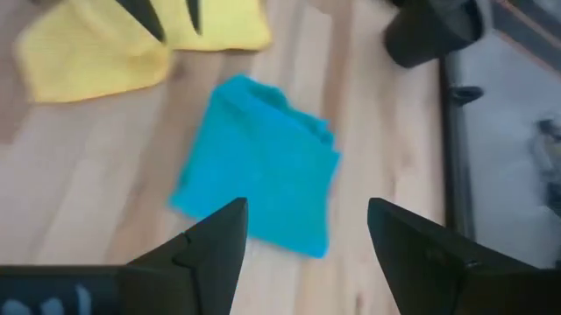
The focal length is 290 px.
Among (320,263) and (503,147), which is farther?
(503,147)

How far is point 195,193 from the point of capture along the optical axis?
250mm

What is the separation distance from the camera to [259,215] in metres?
0.275

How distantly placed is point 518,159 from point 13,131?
9.352 feet

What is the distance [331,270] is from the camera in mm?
308

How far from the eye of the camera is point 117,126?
9.98 inches

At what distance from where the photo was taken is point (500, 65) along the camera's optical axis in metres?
2.476

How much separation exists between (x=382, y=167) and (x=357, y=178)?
0.048 m

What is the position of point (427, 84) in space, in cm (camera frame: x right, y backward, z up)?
(24.5, -47.6, 12.7)

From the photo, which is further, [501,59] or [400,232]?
[501,59]

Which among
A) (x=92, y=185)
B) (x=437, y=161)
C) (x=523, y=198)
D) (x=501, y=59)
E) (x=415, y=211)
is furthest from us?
(x=501, y=59)

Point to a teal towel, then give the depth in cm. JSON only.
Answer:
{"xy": [259, 166], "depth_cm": 28.1}

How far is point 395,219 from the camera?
85 millimetres

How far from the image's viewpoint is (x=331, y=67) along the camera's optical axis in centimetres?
38.9

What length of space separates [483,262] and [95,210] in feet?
0.850

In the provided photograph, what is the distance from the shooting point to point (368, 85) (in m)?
0.412

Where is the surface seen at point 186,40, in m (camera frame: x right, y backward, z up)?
(-0.101, -0.301, 0.127)

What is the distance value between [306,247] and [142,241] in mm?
154
